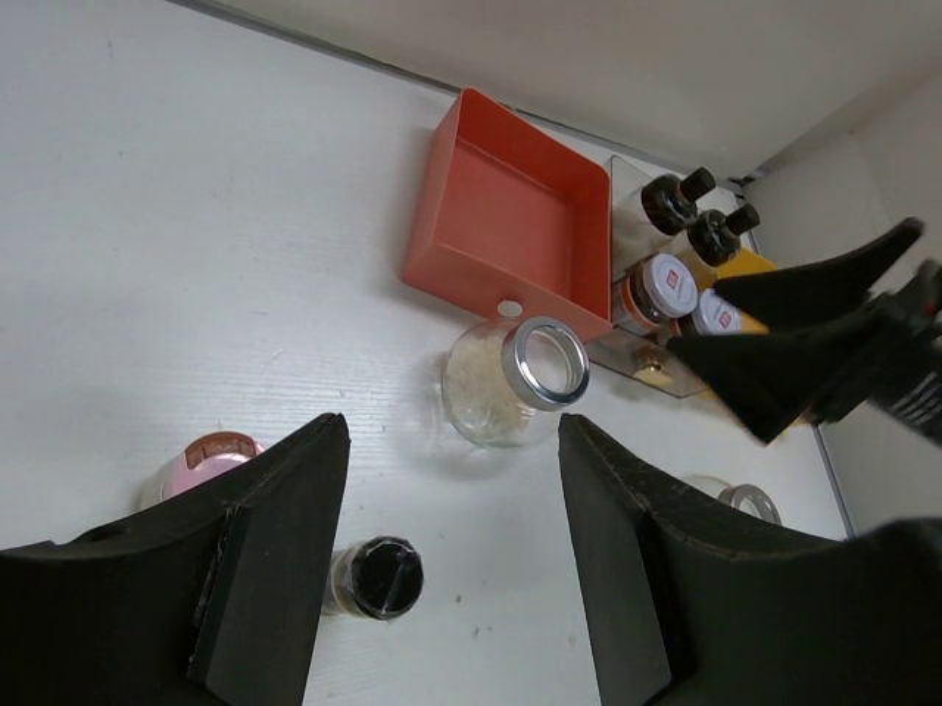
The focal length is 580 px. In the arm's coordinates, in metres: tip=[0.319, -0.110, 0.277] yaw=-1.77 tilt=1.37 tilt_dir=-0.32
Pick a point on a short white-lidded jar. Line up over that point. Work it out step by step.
Short white-lidded jar: at (655, 293)
Where the gripper would land: (247, 548)
Error right in the picture ≈ 0.298 m
Error up in the picture ≈ 0.231 m
Picture right, in the arm's axes = (cos(yaw), sin(yaw)) = (cos(-1.77), sin(-1.77)) = (-0.198, -0.980)
Picture up, in the arm's axes = (-sin(yaw), cos(yaw)) = (0.980, -0.198)
Move = error right × picture right + error up × picture up = 0.298 × (-0.198, -0.980) + 0.231 × (0.980, -0.198) = (0.167, -0.338) m
Goal = tip + move = (0.319, -0.110) + (0.167, -0.338) = (0.486, -0.448) m
Length of the move = √(0.167² + (-0.338)²) = 0.377 m
Already lined up (within 0.02 m)? 0.377 ≥ 0.02, so no
